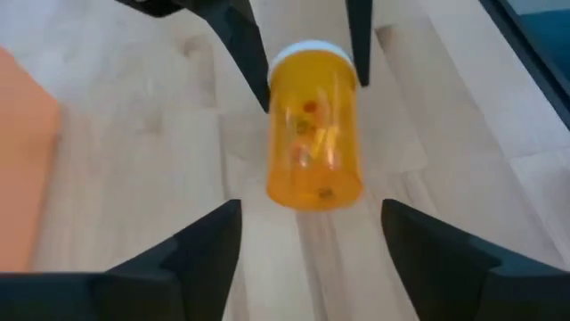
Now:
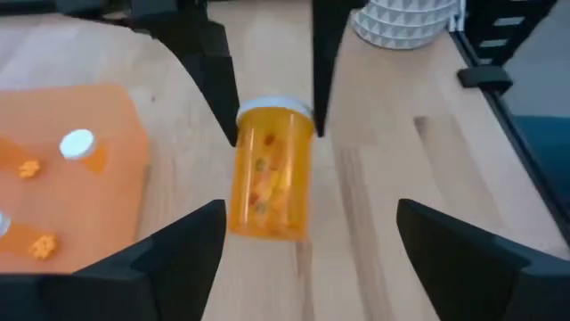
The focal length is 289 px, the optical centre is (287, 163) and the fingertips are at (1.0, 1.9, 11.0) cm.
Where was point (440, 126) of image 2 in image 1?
[410, 33]
